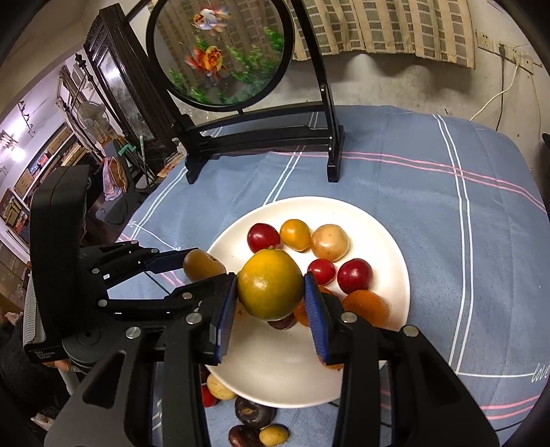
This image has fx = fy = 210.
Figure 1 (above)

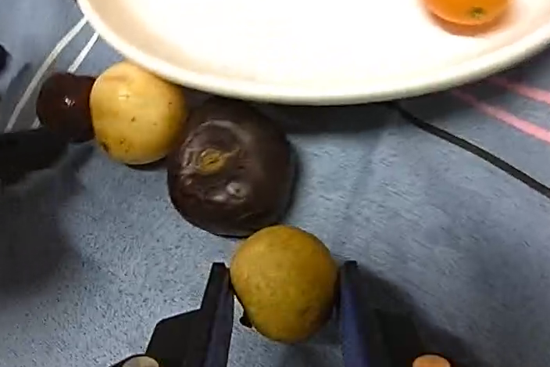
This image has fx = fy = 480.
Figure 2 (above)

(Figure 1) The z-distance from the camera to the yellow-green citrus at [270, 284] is 10.5 cm.
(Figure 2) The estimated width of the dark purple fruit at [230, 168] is 4.3 cm.
